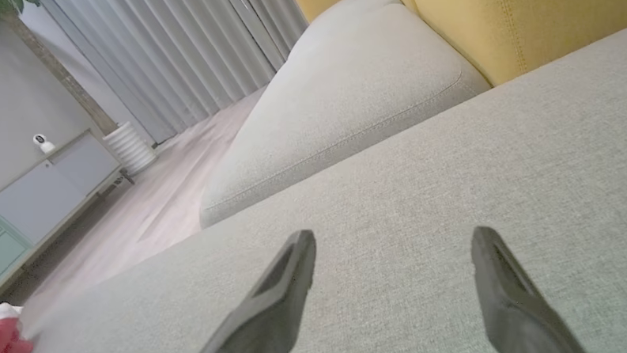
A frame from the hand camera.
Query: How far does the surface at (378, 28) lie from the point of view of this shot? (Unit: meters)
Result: 1.091
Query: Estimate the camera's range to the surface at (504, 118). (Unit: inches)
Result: 12.3
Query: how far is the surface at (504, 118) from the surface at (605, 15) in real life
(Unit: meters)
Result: 0.271
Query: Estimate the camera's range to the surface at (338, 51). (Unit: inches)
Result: 41.6
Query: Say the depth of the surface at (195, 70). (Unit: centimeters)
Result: 400.8
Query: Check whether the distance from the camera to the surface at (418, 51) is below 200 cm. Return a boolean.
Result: True
